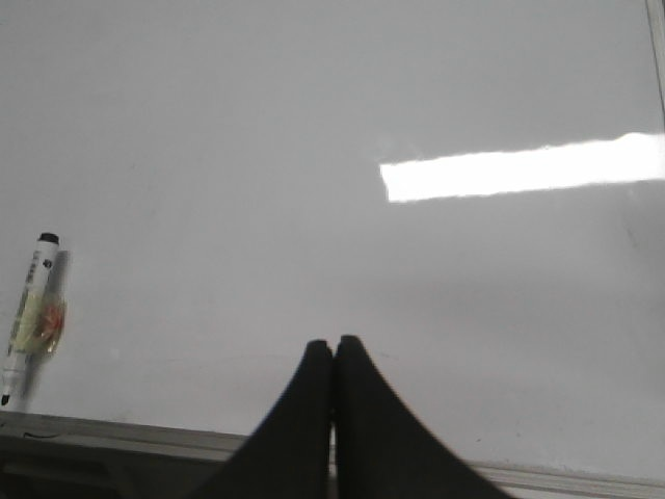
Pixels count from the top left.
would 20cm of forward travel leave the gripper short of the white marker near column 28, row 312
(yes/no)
Yes
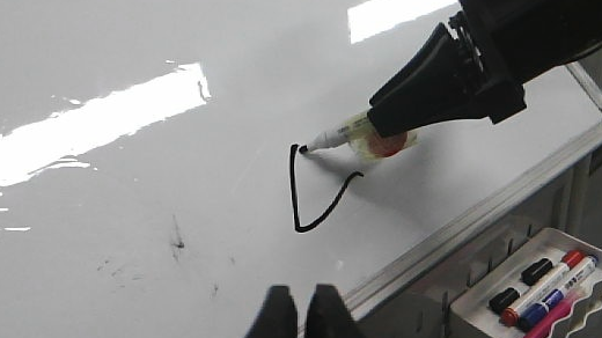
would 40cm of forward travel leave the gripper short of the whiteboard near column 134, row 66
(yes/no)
No
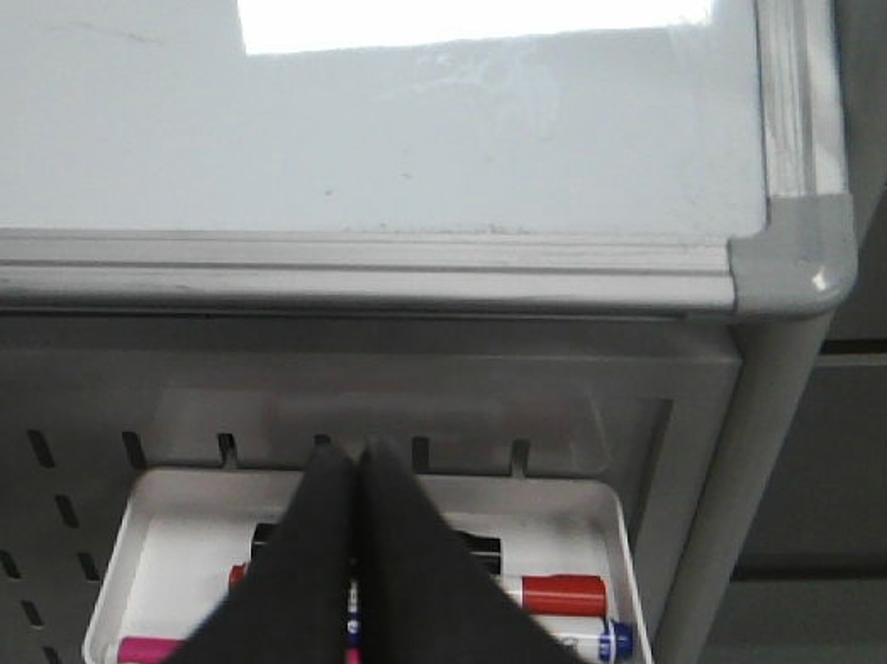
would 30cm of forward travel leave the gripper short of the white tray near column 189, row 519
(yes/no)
No
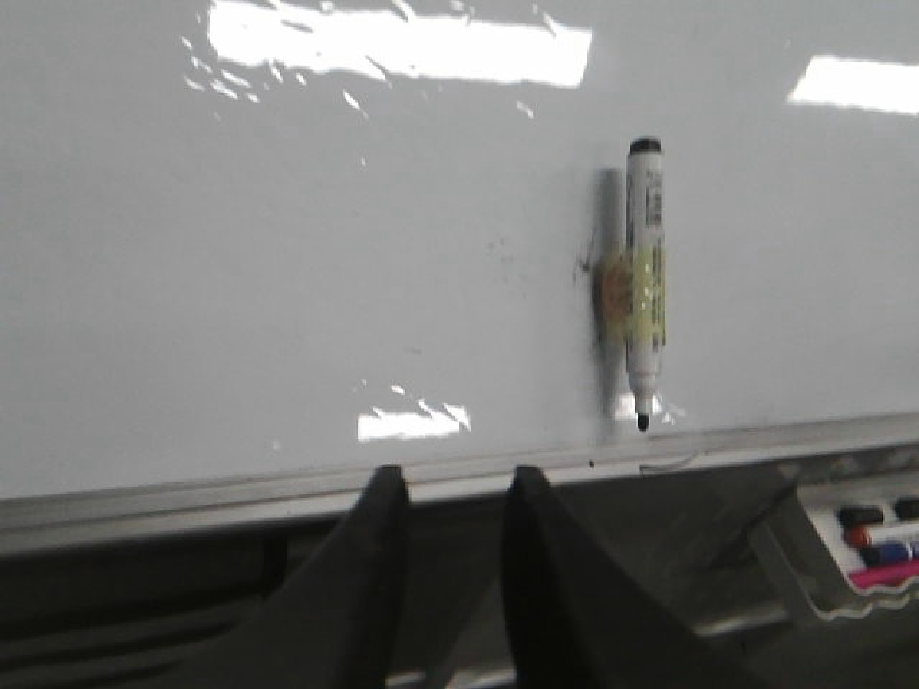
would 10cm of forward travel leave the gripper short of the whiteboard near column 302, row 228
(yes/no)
Yes
